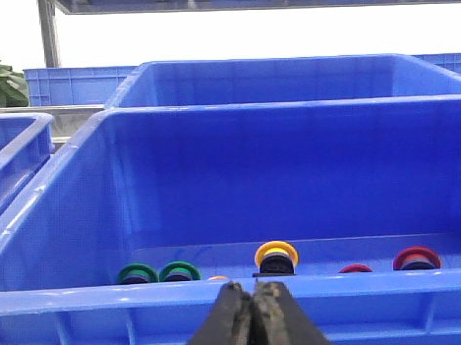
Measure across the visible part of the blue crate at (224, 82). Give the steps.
Physical span ≈ 43.3 cm
Opposite edges: (119, 85), (456, 74)
Apparent span = sqrt((456 - 119)^2 + (85 - 74)^2) = 337 px
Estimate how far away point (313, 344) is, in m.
0.085
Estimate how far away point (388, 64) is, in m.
0.796
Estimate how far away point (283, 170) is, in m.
0.513
